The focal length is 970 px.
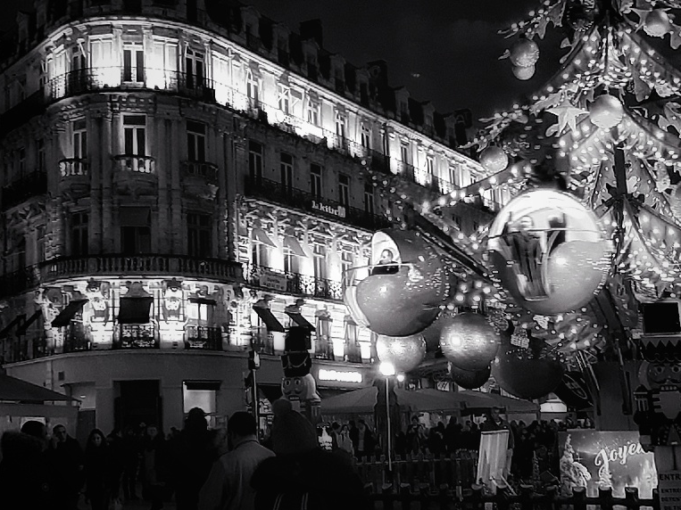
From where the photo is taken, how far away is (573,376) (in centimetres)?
1180

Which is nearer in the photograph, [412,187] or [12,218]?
[412,187]

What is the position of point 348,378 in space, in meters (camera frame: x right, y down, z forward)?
(0.35, 5.30, 41.75)

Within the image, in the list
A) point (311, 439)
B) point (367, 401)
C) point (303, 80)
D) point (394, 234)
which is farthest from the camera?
point (303, 80)

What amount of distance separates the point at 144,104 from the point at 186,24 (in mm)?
3389

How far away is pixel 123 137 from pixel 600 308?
26.7 metres

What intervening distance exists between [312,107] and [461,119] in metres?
17.7

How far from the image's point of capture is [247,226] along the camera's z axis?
1494 inches

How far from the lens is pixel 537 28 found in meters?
11.2

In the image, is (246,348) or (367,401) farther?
(246,348)

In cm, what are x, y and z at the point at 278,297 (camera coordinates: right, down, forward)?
(-245, 168, 3877)

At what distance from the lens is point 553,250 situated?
8.36 meters

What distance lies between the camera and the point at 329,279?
41.8 m

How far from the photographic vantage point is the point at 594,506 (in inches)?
415

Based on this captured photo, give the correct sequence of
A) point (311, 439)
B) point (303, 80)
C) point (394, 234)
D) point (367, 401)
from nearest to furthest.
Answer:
1. point (311, 439)
2. point (394, 234)
3. point (367, 401)
4. point (303, 80)

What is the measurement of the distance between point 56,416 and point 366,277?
16.4 meters

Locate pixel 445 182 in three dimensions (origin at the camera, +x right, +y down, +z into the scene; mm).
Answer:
(5769, -3984, 52710)

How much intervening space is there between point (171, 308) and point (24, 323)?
530cm

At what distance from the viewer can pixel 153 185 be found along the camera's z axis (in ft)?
114

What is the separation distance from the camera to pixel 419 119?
170 feet

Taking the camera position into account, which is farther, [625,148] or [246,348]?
[246,348]

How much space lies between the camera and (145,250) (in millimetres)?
34656

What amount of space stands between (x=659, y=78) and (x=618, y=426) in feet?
13.0
